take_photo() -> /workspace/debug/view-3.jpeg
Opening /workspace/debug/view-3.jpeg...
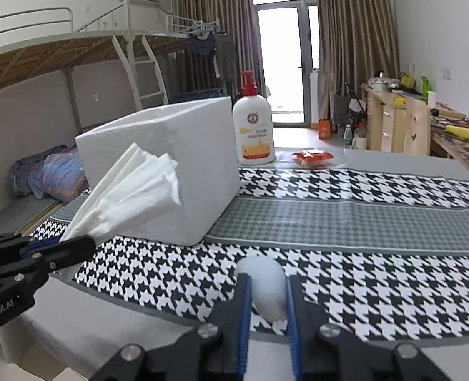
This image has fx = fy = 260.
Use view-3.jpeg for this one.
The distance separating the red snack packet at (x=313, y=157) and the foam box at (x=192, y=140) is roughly 27.5 centimetres.
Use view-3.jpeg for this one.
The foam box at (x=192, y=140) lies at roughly 29.4 centimetres from the camera.
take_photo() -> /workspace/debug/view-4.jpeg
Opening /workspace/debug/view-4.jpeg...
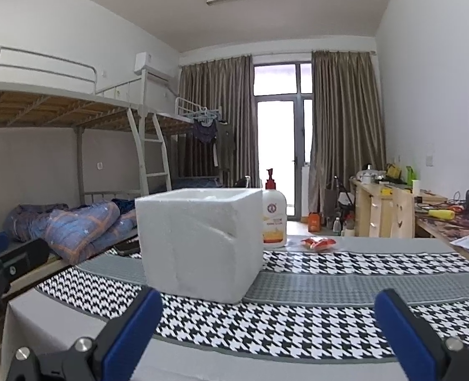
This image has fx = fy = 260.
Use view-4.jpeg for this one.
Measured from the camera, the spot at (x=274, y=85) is 397.3 centimetres away.
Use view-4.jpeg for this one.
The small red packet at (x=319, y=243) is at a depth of 56.8 centimetres.
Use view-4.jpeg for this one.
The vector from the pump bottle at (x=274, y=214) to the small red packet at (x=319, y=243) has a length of 12.9 centimetres.
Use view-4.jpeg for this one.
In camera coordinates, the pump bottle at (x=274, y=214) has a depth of 60.9 centimetres.
